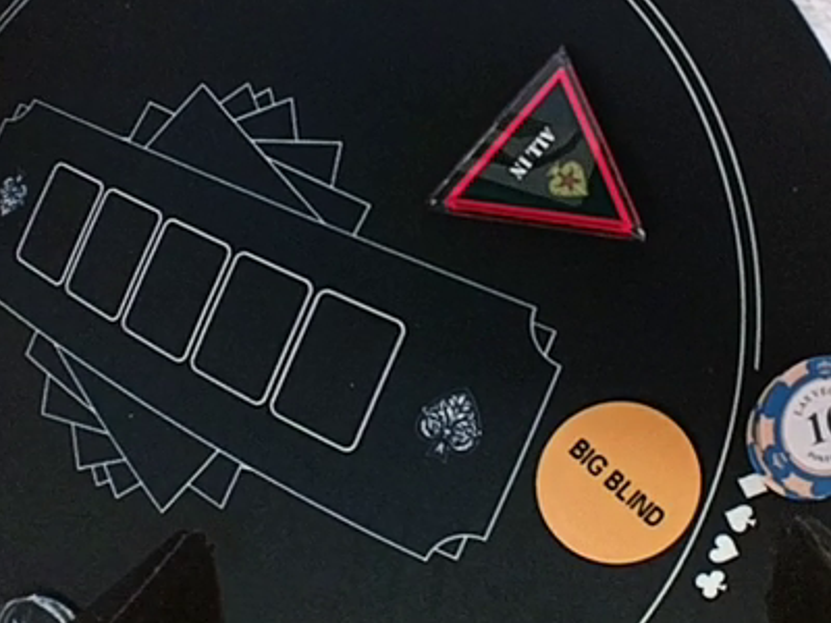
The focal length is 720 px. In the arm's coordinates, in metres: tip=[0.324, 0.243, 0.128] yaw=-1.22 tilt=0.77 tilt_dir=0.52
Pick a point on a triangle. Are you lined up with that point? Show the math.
Triangle: at (541, 169)
Where the gripper would land if it went straight down: (553, 501)
Gap right in the image ≈ -0.001 m
Gap up in the image ≈ 0.103 m
Image right, in the arm's axes = (cos(yaw), sin(yaw)) = (cos(-1.22), sin(-1.22)) = (0.344, -0.939)
Image up, in the arm's axes = (-sin(yaw), cos(yaw)) = (0.939, 0.344)
Move = gap right · image right + gap up · image up = -0.001 · (0.344, -0.939) + 0.103 · (0.939, 0.344) = (0.096, 0.036) m
New position = tip + move = (0.324, 0.243) + (0.096, 0.036) = (0.420, 0.279) m
Distance to move = √(0.096² + 0.036²) = 0.103 m
Lined up (within 0.02 m)? 0.103 ≥ 0.02, so no
